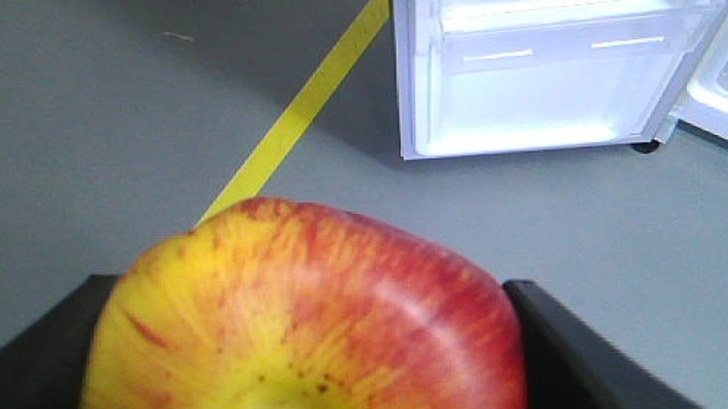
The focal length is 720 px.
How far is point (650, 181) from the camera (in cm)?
115.3
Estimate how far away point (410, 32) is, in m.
0.84
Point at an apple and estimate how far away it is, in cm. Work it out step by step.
Pixel: (303, 362)
Endpoints: (90, 361), (523, 361)
Apparent size = 523 - 90 = 433 px
Physical size ≈ 6.1 cm
Depth = focal length × physical size / apparent size = 720 × 6.1 / 433 = 10.1 cm
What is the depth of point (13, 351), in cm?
9.7
